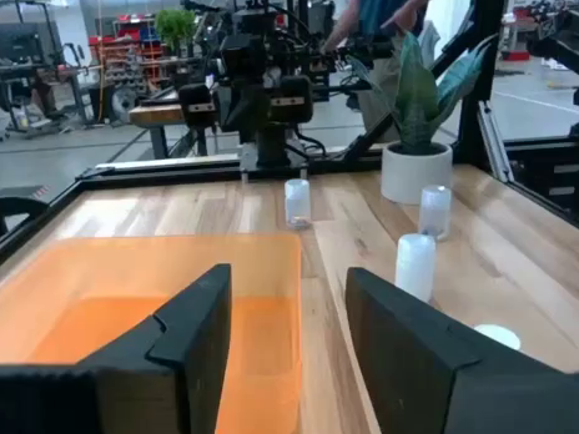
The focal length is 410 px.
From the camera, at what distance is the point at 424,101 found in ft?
1.861

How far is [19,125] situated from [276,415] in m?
5.241

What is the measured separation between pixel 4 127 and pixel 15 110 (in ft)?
0.810

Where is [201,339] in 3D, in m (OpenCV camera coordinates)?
(-0.016, 0.022, 0.071)

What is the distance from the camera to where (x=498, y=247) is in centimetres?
48.5

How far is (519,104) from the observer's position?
157.02 inches

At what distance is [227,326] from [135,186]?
28.17 inches

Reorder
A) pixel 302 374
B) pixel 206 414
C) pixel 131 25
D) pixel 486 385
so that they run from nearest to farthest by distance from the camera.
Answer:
pixel 486 385 → pixel 206 414 → pixel 302 374 → pixel 131 25

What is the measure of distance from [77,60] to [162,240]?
4.832 metres

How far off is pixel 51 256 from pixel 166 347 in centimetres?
38.9

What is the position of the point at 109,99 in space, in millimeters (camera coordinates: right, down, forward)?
(-1977, -1291, 4265)

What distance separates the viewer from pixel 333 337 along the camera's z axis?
353 millimetres

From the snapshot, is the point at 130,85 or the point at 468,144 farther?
the point at 130,85

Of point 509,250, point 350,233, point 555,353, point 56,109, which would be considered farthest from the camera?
point 56,109

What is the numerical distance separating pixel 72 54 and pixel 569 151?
4892 mm

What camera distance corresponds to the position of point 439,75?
70.3 centimetres

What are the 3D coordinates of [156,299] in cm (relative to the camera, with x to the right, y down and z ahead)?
(-14.0, 8.7, 41.3)

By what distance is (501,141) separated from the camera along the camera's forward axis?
0.710 metres

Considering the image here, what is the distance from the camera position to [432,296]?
0.402 metres

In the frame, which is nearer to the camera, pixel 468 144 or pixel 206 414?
pixel 206 414

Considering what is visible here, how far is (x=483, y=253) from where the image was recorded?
0.474 m

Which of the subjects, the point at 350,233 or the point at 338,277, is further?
the point at 350,233

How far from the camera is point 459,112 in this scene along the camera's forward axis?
0.745m
